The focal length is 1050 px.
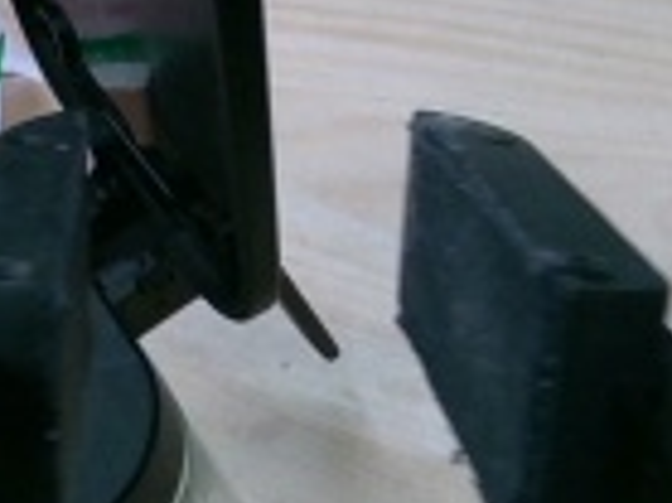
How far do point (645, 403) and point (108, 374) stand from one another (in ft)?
0.27

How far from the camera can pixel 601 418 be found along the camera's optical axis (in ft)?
0.27

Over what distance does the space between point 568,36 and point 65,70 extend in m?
0.15

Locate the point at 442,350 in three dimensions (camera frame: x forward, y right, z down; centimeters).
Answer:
(10.0, 0.9, 0.9)

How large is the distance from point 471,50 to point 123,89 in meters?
0.16

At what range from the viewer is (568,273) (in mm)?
79

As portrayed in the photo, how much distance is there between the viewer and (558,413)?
0.266ft

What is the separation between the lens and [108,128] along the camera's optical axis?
0.15 meters

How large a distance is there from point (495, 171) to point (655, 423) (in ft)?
0.08

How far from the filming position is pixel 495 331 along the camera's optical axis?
87mm

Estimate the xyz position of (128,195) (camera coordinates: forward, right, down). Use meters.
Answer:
(0.152, -0.031, -0.008)

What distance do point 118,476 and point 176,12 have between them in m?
0.06

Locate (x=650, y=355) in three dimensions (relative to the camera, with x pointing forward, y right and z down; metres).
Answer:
(0.080, 0.022, 0.007)

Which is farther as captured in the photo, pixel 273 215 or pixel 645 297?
pixel 273 215

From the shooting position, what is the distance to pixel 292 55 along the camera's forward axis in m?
0.28

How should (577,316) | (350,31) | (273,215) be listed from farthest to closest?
1. (350,31)
2. (273,215)
3. (577,316)

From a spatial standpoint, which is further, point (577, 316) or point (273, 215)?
point (273, 215)

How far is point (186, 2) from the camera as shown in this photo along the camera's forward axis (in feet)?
0.32

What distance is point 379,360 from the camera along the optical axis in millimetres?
232

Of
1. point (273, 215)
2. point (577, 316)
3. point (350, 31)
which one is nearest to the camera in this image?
point (577, 316)

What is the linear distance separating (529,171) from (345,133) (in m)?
0.17

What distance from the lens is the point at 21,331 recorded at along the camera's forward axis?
74mm
